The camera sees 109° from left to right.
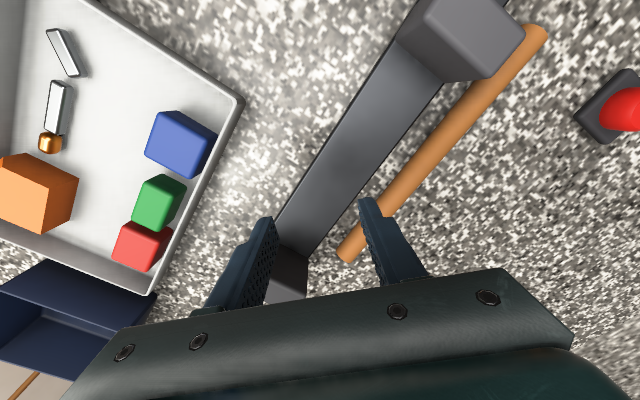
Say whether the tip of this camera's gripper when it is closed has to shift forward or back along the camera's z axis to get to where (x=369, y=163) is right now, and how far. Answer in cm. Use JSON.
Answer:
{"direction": "forward", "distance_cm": 7.6}

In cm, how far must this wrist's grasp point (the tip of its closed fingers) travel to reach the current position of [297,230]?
11.2

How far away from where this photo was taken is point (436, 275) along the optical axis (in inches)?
11.89

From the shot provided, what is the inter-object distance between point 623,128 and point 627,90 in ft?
0.105

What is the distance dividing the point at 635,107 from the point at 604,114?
0.019 metres

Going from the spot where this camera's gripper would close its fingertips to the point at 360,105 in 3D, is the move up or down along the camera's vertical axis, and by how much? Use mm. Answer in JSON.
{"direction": "up", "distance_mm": 98}

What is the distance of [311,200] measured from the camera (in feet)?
0.801

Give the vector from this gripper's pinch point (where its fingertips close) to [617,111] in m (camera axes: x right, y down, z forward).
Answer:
(0.259, -0.090, 0.047)

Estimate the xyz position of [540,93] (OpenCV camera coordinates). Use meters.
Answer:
(0.205, -0.099, 0.214)

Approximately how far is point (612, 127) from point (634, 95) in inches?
1.10

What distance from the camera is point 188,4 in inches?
7.32

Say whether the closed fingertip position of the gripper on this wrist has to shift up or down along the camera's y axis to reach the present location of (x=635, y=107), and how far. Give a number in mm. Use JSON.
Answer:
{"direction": "up", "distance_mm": 90}

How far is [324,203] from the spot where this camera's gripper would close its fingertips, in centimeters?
9.4

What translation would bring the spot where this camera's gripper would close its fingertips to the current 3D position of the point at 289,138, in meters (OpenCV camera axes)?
(-0.029, -0.075, 0.077)

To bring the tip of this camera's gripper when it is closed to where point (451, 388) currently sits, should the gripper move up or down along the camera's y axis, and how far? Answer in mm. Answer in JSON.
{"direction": "down", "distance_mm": 18}

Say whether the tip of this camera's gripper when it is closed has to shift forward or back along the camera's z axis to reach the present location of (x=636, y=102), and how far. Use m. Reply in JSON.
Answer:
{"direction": "forward", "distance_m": 0.037}

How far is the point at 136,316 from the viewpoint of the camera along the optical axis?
27.7cm

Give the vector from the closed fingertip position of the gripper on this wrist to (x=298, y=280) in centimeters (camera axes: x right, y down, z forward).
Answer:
(-2.0, 6.8, 7.9)

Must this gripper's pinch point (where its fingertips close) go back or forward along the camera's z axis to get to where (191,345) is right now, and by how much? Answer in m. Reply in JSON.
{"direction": "back", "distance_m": 0.094}

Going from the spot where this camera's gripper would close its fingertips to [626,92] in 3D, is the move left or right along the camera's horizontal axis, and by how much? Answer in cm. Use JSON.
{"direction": "right", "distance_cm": 26.5}
